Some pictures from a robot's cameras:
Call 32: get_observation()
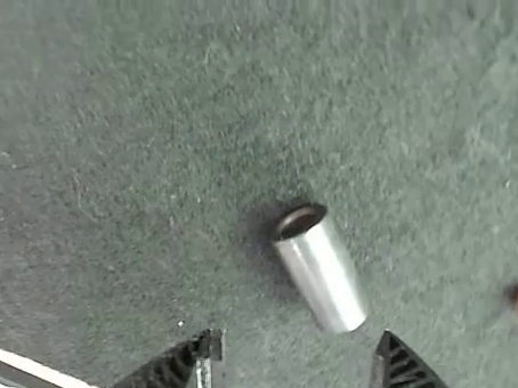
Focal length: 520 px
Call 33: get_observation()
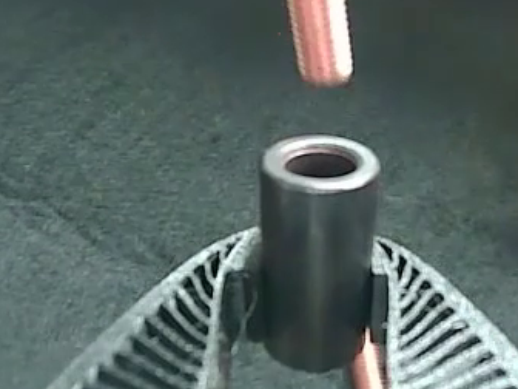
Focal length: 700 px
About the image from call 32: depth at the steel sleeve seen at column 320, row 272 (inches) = 6.0
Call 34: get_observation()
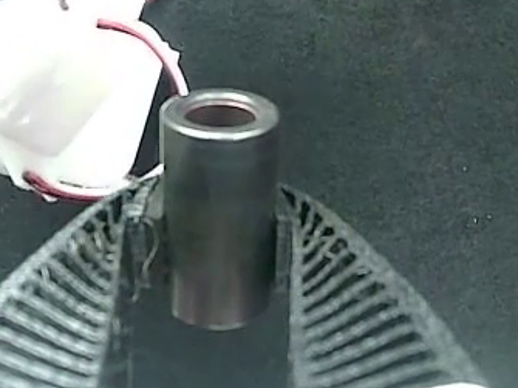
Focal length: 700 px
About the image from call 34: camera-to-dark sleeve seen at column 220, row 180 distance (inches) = 4.3
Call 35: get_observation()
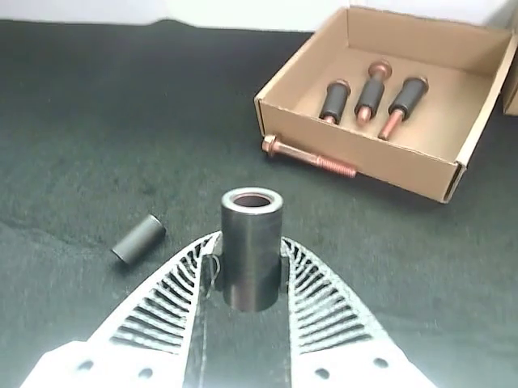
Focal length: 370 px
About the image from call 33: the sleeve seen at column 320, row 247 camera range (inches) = 4.3
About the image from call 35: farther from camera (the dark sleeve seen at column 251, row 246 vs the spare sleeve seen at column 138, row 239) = spare sleeve
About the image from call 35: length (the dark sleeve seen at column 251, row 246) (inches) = 1.6
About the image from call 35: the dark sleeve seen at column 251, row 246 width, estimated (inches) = 0.7
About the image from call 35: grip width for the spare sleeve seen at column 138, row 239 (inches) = 0.8
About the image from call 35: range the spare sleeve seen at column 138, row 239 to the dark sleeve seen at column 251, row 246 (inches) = 7.1
